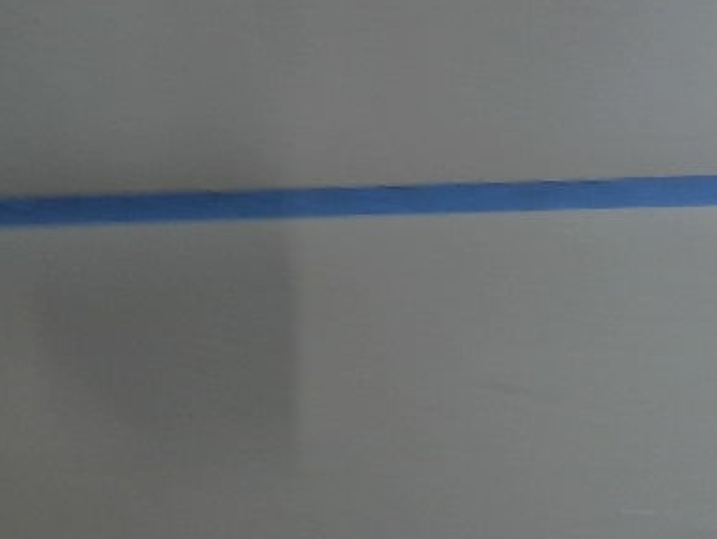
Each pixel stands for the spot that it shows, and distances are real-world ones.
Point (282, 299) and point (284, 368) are 2.2 cm apart.
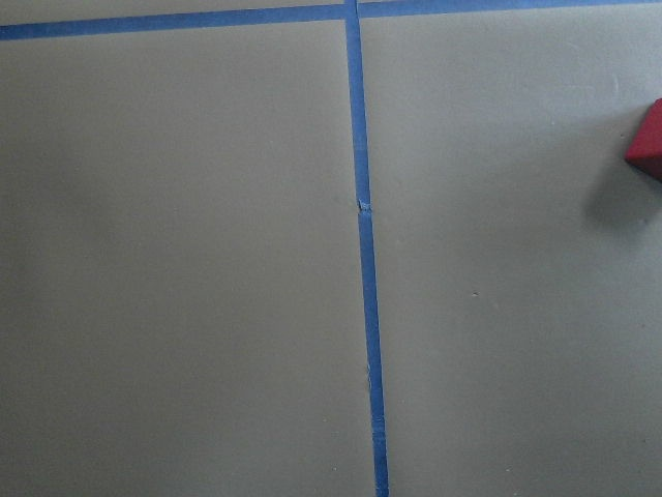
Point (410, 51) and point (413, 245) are 13.6 cm apart.
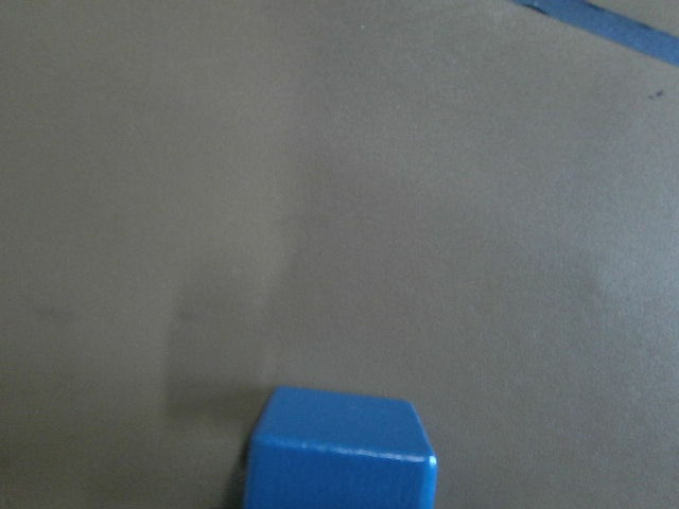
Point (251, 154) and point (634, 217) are 13.9 cm apart.
